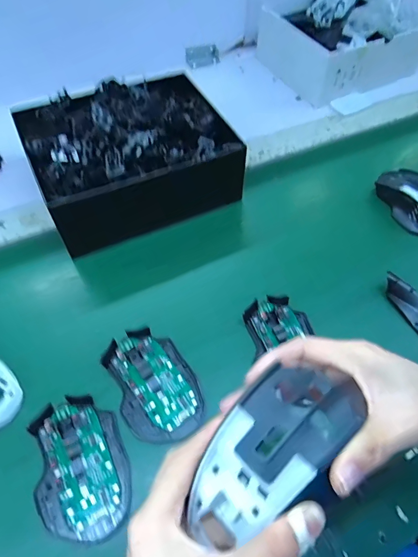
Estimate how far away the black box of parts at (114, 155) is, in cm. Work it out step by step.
Endpoints: (43, 199), (235, 132)
True size: about 25.6 cm
Size in pixels = sqrt((235 - 43)^2 + (199 - 132)^2) = 203 px
Focal length: about 390 px
Distance = focal length * true size / size in pixels = 390 * 25.6 / 203 = 49.2 cm
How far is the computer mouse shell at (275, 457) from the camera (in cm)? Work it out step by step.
Endpoints: (299, 366), (223, 551)
True size: about 10.7 cm
Size in pixels = sqrt((299 - 223)^2 + (551 - 366)^2) = 200 px
Distance = focal length * true size / size in pixels = 390 * 10.7 / 200 = 20.9 cm
